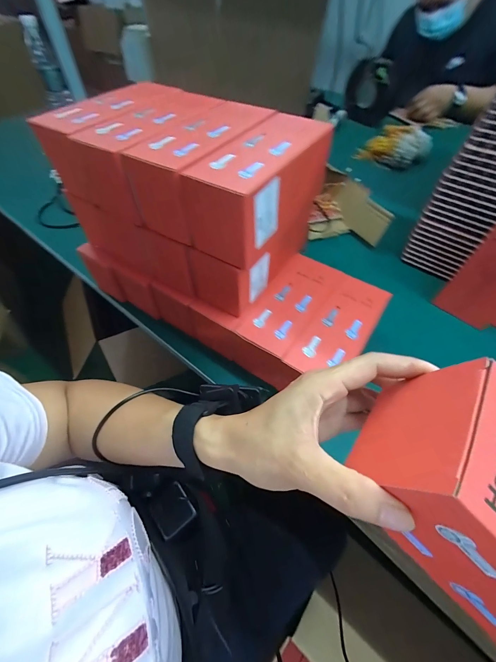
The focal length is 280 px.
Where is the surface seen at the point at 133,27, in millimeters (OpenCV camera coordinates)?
(-376, -1000, 922)

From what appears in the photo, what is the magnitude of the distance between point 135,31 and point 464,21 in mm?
991

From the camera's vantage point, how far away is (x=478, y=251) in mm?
402

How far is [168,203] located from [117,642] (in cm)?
34.9

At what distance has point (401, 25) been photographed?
3.134ft

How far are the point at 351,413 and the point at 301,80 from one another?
1.17 metres

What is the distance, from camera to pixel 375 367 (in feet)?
0.61

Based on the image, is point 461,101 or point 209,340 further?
point 461,101

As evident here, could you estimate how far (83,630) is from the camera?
16.3cm

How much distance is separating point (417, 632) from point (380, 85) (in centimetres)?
135.0

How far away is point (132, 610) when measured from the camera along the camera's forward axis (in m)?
0.18

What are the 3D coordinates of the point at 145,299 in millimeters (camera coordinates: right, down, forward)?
(-165, -50, 452)

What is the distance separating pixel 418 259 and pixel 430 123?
628 millimetres

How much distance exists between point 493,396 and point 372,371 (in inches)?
2.48

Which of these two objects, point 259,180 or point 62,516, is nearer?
point 62,516

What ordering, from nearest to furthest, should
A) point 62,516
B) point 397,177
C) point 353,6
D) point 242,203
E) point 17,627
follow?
point 17,627
point 62,516
point 242,203
point 353,6
point 397,177

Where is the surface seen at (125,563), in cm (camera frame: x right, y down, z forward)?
(-8.5, 16.2, 19.5)

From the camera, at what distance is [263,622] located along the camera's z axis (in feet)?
1.45

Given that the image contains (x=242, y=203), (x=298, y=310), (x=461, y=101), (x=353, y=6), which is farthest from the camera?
(x=461, y=101)

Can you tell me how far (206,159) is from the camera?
276 mm

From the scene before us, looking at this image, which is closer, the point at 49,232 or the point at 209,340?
the point at 209,340

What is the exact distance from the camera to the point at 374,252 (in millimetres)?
585

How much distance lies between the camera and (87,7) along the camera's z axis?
1.21m
